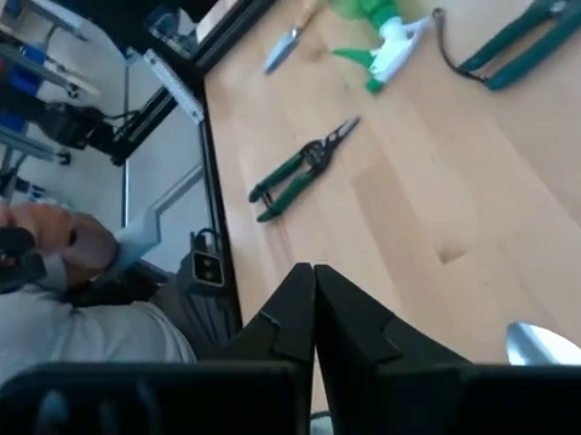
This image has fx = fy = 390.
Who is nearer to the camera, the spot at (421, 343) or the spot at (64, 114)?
The spot at (421, 343)

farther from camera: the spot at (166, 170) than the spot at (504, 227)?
Yes

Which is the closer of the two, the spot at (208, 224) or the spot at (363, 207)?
The spot at (363, 207)

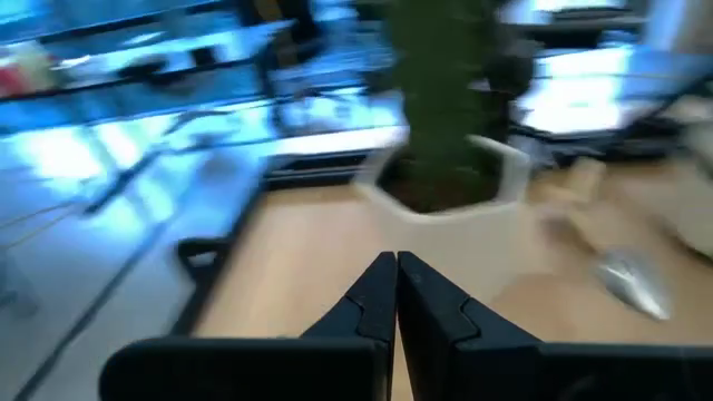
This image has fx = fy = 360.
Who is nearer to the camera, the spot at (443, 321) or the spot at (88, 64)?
The spot at (443, 321)

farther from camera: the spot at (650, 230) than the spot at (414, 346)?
Yes

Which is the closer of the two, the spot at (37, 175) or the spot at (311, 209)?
The spot at (311, 209)

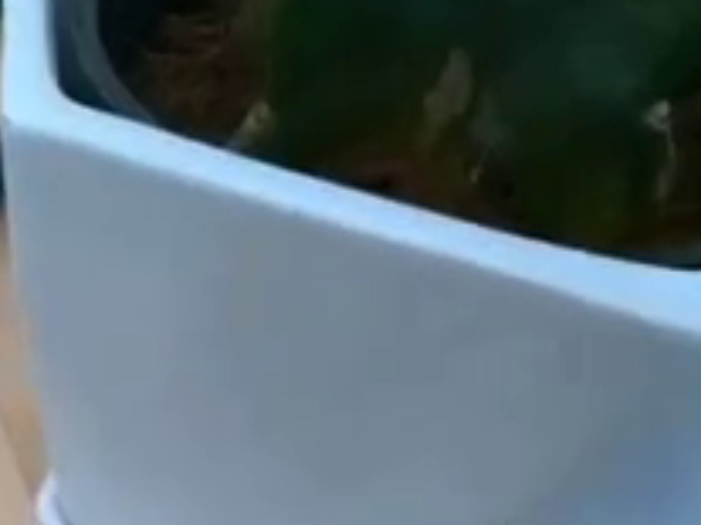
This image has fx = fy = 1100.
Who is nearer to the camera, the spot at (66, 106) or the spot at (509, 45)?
The spot at (66, 106)

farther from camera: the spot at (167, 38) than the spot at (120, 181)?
Yes

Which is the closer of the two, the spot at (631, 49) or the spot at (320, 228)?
The spot at (320, 228)

